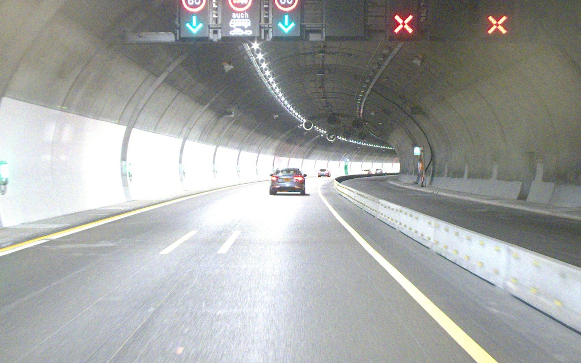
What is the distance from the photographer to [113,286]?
13365mm

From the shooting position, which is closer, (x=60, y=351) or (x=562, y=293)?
(x=60, y=351)

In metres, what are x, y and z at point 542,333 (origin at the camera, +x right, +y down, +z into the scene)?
(2.28, 1.37, 9.81)

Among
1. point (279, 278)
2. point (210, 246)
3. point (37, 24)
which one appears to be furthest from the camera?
point (37, 24)

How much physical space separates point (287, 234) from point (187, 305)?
11791mm

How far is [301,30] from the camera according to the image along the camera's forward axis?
3128cm

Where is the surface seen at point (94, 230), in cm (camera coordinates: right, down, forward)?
(-444, 111, 2453)

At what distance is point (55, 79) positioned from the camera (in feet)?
91.5

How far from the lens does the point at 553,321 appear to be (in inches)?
416

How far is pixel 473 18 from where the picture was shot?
3117 centimetres

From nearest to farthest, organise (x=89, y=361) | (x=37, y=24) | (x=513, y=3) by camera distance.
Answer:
(x=89, y=361) → (x=37, y=24) → (x=513, y=3)

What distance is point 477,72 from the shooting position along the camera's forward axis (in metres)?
49.5

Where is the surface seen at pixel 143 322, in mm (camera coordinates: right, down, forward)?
(-1416, 1348, 10446)

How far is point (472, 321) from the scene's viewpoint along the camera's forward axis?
1052cm

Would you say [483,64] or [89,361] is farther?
[483,64]

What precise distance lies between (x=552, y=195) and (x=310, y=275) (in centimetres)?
2910

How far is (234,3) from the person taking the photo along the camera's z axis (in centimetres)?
3126

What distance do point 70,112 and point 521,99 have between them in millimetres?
21653

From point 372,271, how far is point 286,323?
500 centimetres

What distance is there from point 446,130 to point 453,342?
66.5m

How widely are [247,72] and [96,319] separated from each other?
5106 centimetres

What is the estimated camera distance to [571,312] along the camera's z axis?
33.1 ft

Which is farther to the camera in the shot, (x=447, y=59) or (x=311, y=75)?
(x=311, y=75)
